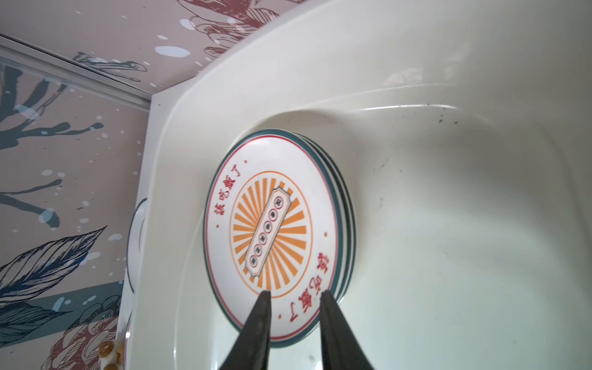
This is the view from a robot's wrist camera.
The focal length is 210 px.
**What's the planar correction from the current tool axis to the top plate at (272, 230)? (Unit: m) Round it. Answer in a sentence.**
The gripper should go 0.02 m left and 0.04 m down.

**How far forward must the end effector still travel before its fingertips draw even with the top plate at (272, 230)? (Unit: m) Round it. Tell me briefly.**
Approx. 0.10 m.

